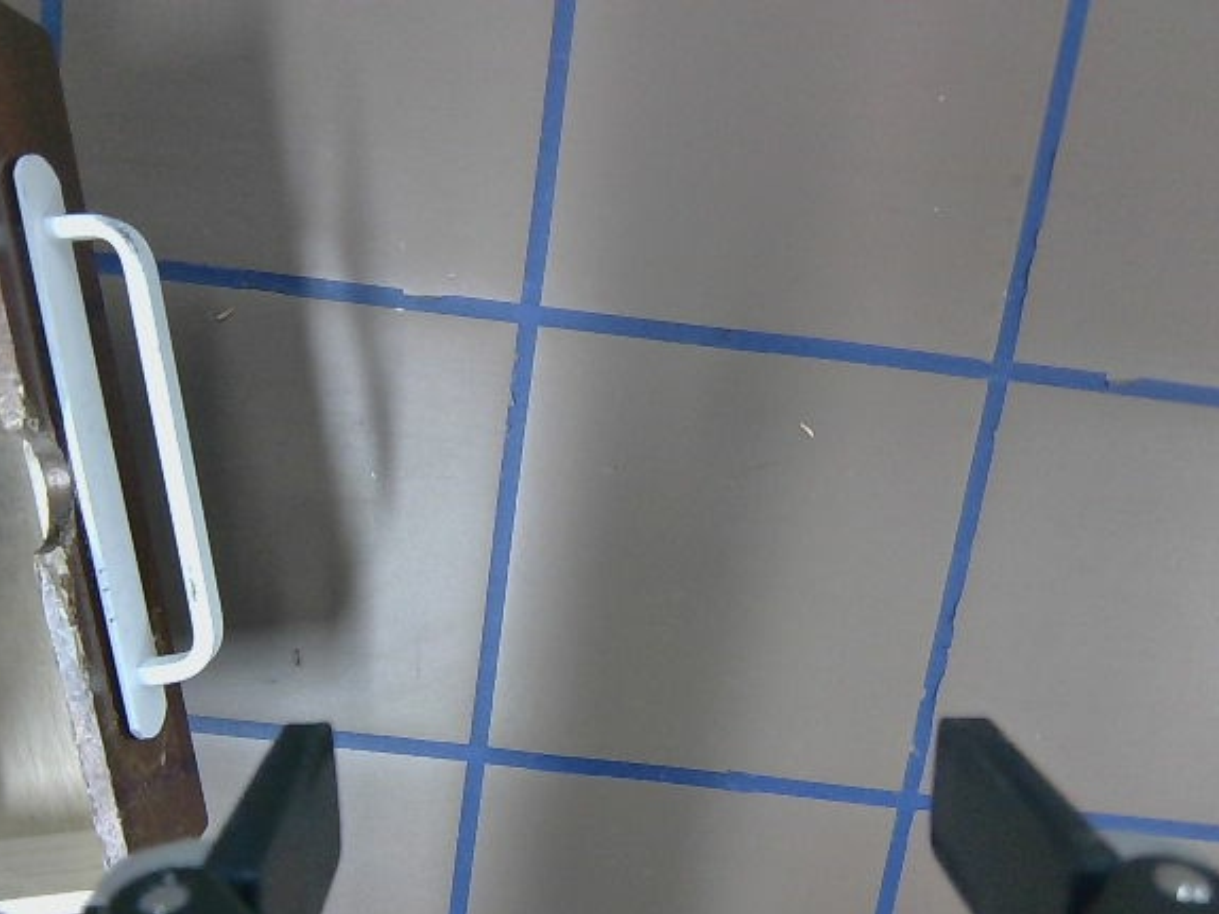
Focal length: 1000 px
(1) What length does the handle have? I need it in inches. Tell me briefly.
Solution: The overall length of the handle works out to 6.7 inches.
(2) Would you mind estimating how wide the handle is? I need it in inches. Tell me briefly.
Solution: The real width of the handle is roughly 1.7 inches.
